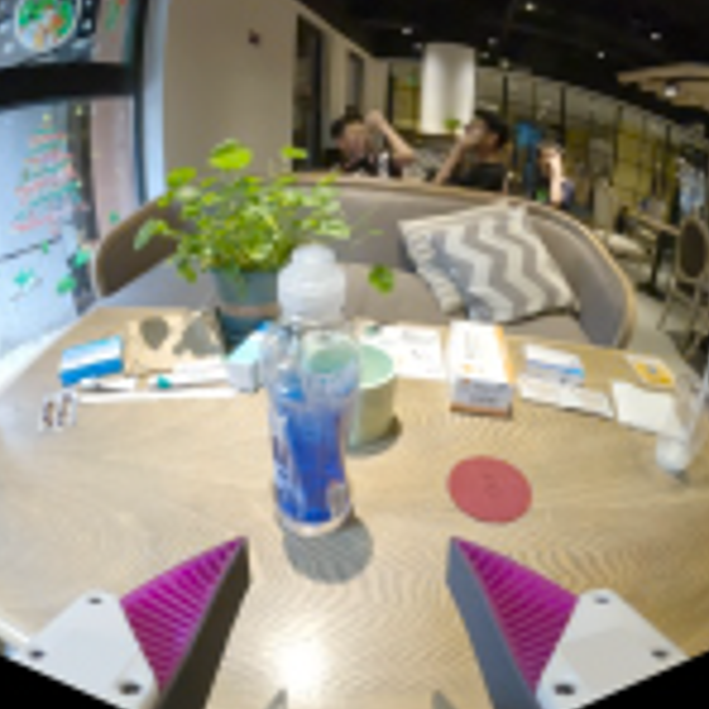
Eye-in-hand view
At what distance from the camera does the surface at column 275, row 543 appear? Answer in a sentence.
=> The depth of the surface at column 275, row 543 is 33 centimetres.
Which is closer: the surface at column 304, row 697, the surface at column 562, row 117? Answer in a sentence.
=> Between the surface at column 304, row 697 and the surface at column 562, row 117, the one that comes first in depth is the surface at column 304, row 697.
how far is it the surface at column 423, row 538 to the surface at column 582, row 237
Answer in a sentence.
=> Between the surface at column 423, row 538 and the surface at column 582, row 237, the distance is 139 centimetres.
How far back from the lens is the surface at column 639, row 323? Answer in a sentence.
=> In this image, the depth of the surface at column 639, row 323 is roughly 274 centimetres.
